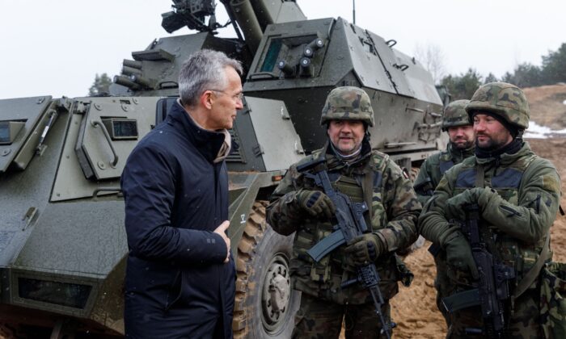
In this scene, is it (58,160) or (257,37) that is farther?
(257,37)

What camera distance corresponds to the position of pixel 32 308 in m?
2.83

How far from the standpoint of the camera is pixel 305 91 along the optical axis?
520cm

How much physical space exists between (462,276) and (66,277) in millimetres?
2109

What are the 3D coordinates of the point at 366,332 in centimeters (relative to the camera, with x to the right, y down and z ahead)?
(45, 88, 276)

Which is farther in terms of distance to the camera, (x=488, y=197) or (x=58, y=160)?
(x=58, y=160)

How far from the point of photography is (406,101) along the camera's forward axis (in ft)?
22.1

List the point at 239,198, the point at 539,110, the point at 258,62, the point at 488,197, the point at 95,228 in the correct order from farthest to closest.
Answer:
the point at 539,110 → the point at 258,62 → the point at 239,198 → the point at 95,228 → the point at 488,197

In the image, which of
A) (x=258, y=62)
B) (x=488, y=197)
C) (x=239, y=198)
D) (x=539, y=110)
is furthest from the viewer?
(x=539, y=110)

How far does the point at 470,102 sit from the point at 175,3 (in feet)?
15.5

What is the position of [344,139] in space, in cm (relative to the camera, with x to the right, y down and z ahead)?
(35, -17, 292)

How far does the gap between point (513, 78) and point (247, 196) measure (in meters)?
34.7

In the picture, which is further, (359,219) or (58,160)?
(58,160)

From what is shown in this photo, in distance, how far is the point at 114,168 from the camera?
352 cm

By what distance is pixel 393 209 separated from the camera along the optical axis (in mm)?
2840

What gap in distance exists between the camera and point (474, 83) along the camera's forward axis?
2469cm

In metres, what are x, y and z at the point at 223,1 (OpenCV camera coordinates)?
(-0.71, -2.02, 6.09)

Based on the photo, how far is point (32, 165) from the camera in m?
3.38

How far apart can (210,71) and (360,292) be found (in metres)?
1.42

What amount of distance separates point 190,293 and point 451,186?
165 centimetres

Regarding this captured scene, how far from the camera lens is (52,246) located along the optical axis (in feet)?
9.51

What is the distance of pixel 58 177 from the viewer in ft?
10.7

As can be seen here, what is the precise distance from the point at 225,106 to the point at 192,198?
41 cm
